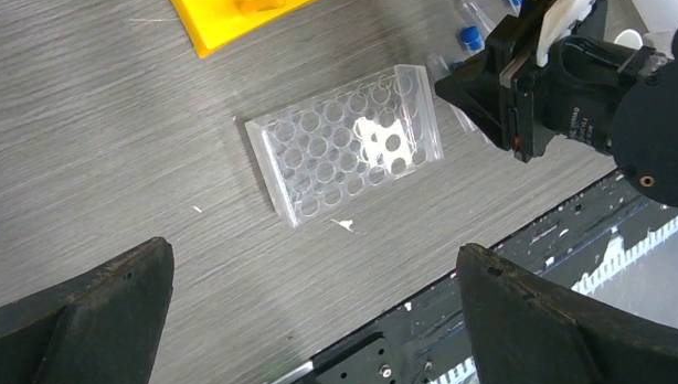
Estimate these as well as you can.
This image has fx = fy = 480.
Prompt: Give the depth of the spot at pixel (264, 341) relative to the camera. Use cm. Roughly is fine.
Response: 39

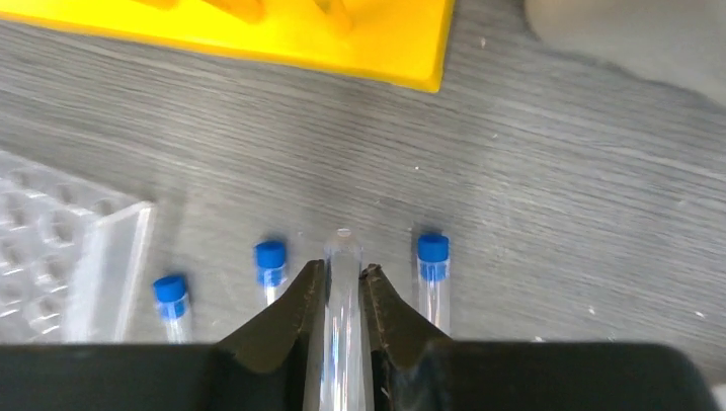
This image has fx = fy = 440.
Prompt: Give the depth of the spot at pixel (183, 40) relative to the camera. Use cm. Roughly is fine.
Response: 16

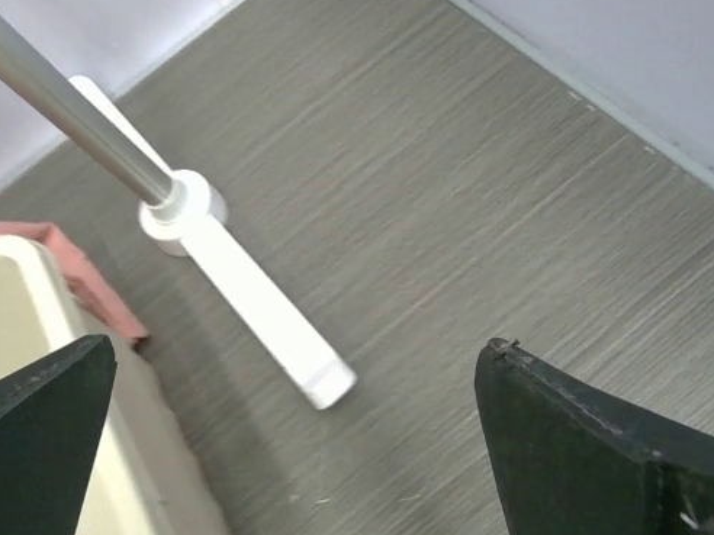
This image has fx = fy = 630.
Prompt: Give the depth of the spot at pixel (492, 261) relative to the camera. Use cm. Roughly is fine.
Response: 39

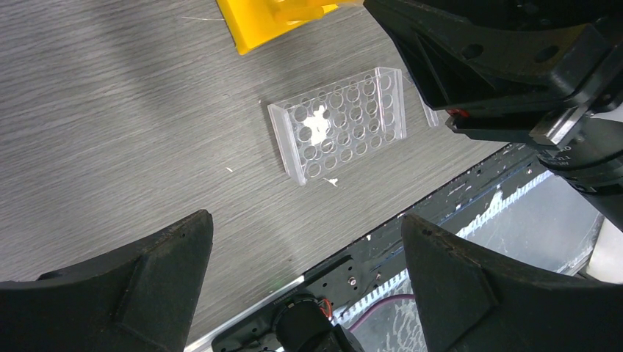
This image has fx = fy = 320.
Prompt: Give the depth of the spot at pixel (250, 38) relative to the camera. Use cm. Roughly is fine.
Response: 25

